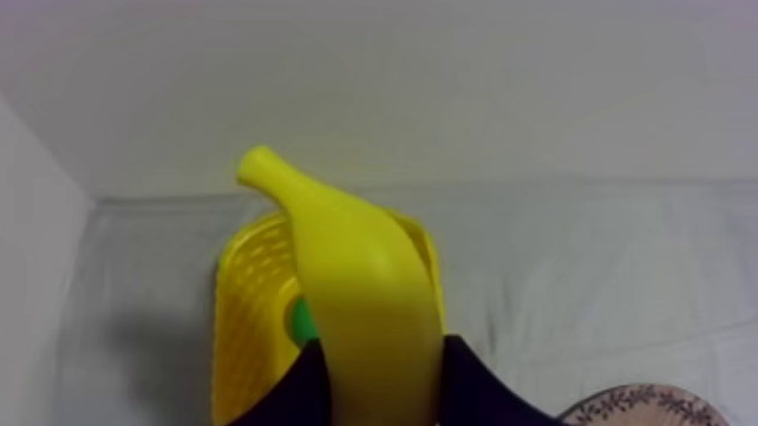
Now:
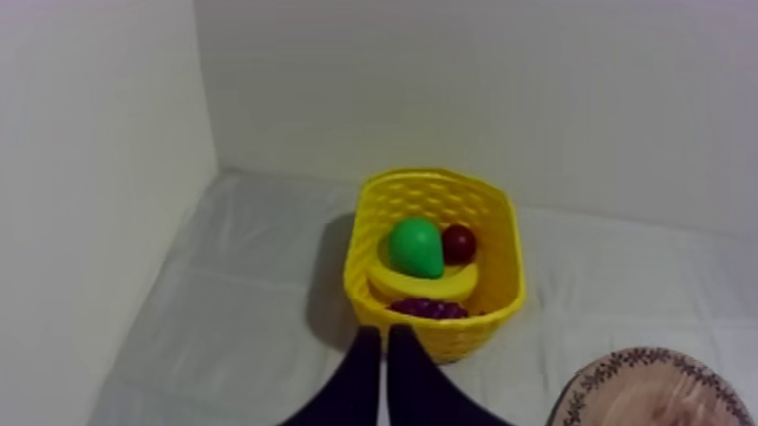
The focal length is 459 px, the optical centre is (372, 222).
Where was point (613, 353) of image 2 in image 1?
[582, 405]
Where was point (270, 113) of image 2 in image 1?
[115, 139]
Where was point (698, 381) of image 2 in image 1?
[686, 420]
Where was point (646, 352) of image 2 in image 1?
[624, 395]
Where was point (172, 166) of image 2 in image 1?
[25, 251]
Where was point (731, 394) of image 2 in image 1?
out of view
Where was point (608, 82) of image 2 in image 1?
[580, 29]
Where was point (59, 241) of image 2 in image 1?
out of view
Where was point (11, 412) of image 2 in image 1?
out of view
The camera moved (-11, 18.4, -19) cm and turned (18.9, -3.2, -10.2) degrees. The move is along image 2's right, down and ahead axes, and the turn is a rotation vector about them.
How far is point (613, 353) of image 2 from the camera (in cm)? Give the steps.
Same point in image 1: (582, 405)
Lens distortion: too large to triangulate
Depth by eye ≈ 50.0 cm
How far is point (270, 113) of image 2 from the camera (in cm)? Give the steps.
Same point in image 1: (115, 139)
Lens distortion: too large to triangulate
Depth by eye ≈ 69.2 cm
